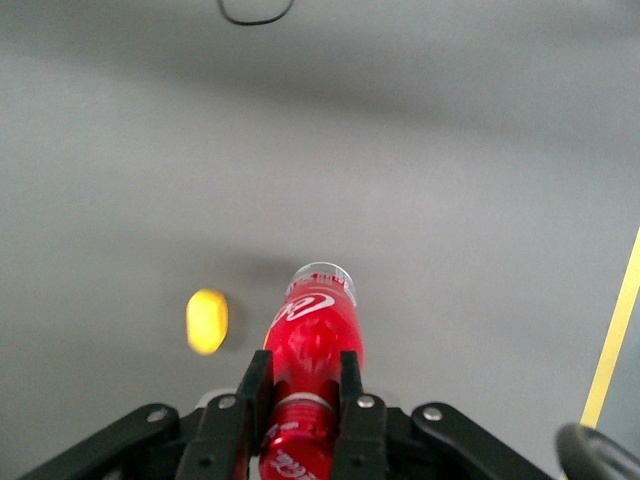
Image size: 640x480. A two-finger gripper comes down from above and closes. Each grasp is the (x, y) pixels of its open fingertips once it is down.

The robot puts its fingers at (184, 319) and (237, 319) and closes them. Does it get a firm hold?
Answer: Yes

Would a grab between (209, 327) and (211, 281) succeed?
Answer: No

